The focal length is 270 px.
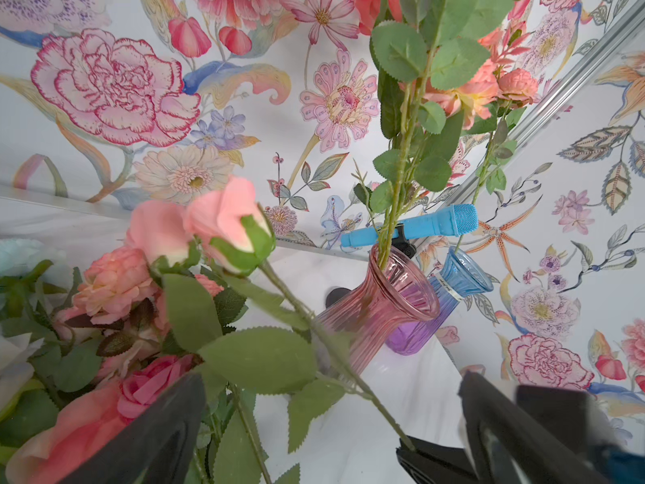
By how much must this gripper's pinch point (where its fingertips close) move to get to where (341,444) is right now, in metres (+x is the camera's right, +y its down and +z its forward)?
(0.022, 0.204, 0.271)

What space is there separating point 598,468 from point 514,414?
0.249ft

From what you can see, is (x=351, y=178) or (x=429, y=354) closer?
(x=351, y=178)

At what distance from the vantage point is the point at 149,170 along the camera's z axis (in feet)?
1.349

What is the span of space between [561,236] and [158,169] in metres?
0.818

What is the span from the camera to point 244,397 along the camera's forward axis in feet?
0.843

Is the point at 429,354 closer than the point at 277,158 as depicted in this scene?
No

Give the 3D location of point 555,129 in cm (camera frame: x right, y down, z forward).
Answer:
(57.2, -25.9, 63.3)

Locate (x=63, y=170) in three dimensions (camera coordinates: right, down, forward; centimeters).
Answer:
(-34.2, -8.9, 37.2)

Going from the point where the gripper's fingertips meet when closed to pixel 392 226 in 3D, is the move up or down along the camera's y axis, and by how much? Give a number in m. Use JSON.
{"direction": "up", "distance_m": 0.063}

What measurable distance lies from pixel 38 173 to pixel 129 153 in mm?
106

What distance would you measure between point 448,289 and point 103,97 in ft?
1.884

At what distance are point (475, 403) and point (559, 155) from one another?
78.3 cm

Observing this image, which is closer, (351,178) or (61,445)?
(61,445)

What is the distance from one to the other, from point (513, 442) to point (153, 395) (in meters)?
0.228

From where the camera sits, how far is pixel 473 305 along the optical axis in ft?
2.355

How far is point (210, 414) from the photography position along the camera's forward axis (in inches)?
9.45

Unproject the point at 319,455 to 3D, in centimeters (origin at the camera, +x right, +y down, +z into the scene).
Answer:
(-0.3, 24.6, 34.0)

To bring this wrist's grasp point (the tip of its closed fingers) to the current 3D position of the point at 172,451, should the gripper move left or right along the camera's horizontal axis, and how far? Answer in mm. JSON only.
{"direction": "left", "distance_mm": 49}

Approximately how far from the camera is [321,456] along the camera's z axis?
341 millimetres

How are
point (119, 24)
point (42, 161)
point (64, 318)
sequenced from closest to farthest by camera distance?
point (64, 318) < point (119, 24) < point (42, 161)

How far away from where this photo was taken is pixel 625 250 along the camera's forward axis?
0.519 meters

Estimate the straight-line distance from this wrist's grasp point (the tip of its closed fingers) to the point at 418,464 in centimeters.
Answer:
14.2

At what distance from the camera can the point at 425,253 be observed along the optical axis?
84.2 cm

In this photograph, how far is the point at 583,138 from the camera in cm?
59.0

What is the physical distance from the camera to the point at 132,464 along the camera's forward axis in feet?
0.217

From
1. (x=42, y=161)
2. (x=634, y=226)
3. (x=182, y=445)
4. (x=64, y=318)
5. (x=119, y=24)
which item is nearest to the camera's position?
(x=182, y=445)
